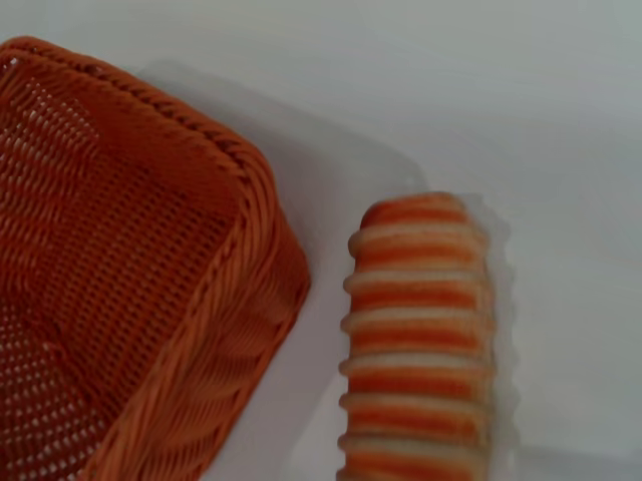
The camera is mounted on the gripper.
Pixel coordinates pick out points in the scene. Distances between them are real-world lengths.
How long would a straight line from the point at [454, 91] to the point at [149, 124] be?
approx. 152 mm
Would you say the point at [454, 91] sits under 420 mm away from the camera?
yes
Quick one: the point at [24, 100] or the point at [424, 140], which is farther out from the camera?
the point at [24, 100]
Depth ordering question: the point at [146, 113] in front of the point at [222, 299] relative to the camera?
no
Distance, the point at [436, 154] to the point at [222, 299]?
approx. 137 mm
